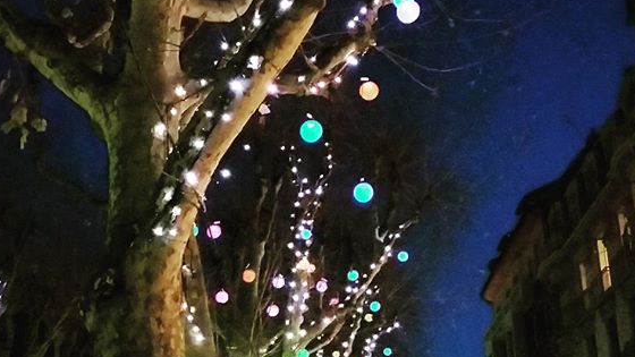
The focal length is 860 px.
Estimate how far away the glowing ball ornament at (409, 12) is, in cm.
821.1
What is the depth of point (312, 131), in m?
10.547
